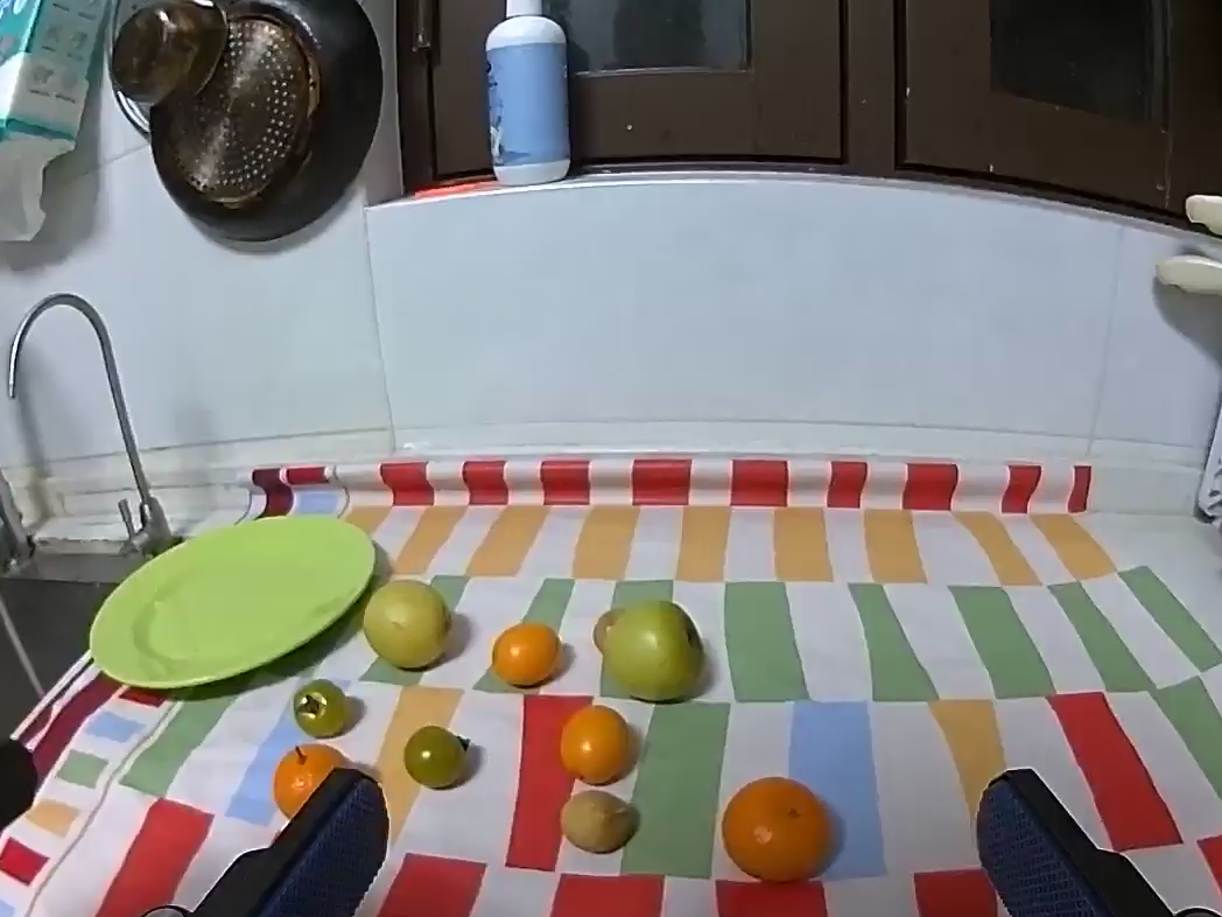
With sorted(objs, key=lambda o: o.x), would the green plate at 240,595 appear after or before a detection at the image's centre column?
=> Before
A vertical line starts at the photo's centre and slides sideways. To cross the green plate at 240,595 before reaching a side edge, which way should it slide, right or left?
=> Left
